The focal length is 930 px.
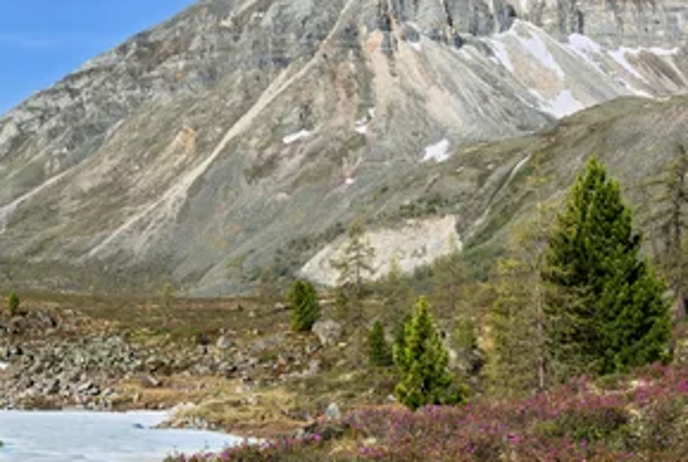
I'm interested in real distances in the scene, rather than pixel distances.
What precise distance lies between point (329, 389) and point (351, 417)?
1348 inches

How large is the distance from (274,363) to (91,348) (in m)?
14.8

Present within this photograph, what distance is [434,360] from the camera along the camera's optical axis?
1487 inches

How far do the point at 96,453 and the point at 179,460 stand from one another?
62.8 feet

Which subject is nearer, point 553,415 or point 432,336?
point 553,415

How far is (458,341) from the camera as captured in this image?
194ft

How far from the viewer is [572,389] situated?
2259 centimetres

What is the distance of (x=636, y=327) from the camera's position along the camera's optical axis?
34.8 m

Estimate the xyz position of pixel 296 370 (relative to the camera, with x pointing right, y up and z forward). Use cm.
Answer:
(-323, -942, 6266)

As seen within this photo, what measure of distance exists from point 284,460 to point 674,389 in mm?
7904

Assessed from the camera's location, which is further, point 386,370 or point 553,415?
point 386,370

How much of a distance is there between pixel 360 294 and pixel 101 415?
18.9m

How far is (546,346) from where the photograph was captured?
37.1 metres

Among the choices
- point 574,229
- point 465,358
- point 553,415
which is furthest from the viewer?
point 465,358

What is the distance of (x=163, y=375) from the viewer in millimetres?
62058

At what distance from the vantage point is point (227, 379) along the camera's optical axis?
200 feet

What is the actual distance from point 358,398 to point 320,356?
560 inches

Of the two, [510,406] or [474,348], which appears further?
[474,348]

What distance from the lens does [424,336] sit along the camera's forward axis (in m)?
38.1

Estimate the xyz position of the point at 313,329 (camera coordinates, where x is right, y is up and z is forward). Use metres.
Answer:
(-2.45, -7.70, 72.37)

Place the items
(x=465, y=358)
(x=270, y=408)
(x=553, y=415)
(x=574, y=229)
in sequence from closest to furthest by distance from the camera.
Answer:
(x=553, y=415)
(x=574, y=229)
(x=270, y=408)
(x=465, y=358)

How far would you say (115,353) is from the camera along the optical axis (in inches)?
2650

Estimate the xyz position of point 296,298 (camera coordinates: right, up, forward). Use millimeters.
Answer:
(-3816, -5411, 73818)
